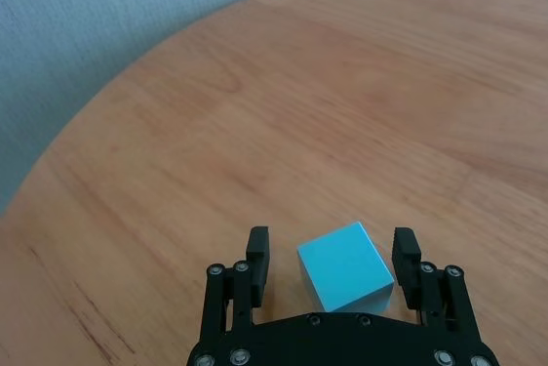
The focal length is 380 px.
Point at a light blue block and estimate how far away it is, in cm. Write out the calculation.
Pixel: (349, 278)
Edges: (312, 291), (381, 259)
Size in the image = sqrt((381 - 312)^2 + (291 - 259)^2) = 76 px
Real size: about 3.0 cm
Depth = focal length * real size / size in the image = 380 * 3.0 / 76 = 15.0 cm
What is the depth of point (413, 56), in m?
0.30
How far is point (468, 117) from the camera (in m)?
0.25
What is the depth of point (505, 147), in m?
0.23
